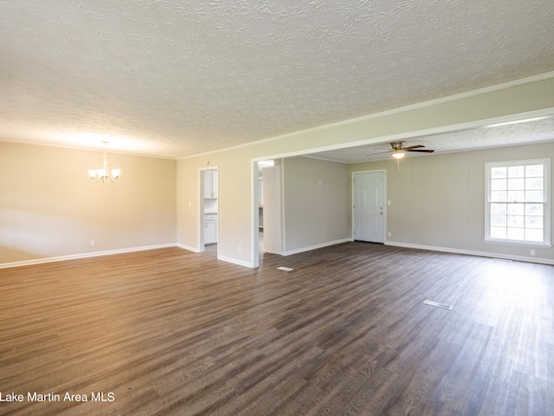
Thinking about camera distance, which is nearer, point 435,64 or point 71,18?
point 71,18

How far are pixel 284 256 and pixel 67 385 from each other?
4844 millimetres

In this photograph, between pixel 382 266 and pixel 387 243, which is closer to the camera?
pixel 382 266

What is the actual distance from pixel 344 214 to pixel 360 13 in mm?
7223

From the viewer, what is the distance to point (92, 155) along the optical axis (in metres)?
6.28

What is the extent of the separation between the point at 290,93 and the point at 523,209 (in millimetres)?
6377

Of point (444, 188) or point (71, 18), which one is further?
point (444, 188)

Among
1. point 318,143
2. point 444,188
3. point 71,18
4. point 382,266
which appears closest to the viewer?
point 71,18

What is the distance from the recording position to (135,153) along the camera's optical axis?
6.74 meters

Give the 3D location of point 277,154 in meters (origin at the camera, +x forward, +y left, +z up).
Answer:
(4.92, 0.00, 0.99)

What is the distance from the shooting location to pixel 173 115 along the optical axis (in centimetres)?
361

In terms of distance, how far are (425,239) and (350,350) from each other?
5872 millimetres

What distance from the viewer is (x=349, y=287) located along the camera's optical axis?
14.2 ft

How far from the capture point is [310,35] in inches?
74.0

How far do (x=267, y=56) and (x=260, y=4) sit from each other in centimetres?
57

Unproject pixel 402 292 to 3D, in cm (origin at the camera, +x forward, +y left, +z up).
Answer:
(410, -190, -128)

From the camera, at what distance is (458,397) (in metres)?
2.00

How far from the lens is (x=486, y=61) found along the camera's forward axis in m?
2.27

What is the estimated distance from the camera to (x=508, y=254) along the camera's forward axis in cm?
618

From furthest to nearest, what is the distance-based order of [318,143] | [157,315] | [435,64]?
[318,143]
[157,315]
[435,64]

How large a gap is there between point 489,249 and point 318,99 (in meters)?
6.07

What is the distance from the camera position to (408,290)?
4.18m

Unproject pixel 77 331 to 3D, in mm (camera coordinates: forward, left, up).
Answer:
(2872, 2175, -1345)
